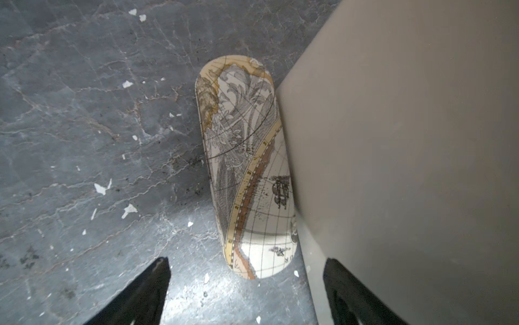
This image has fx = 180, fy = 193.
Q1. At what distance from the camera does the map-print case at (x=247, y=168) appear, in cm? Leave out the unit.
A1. 12.9

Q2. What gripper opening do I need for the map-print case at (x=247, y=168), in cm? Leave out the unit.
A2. 5.9

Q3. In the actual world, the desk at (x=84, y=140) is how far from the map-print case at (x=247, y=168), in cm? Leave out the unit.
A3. 12.0

